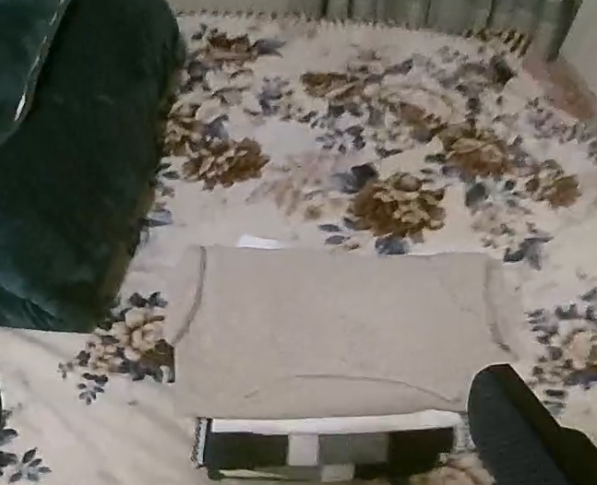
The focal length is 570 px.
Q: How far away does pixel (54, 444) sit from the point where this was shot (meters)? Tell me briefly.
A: 0.557 m or so.
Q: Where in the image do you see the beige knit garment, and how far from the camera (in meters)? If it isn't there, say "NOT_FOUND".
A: (336, 328), 0.529 m
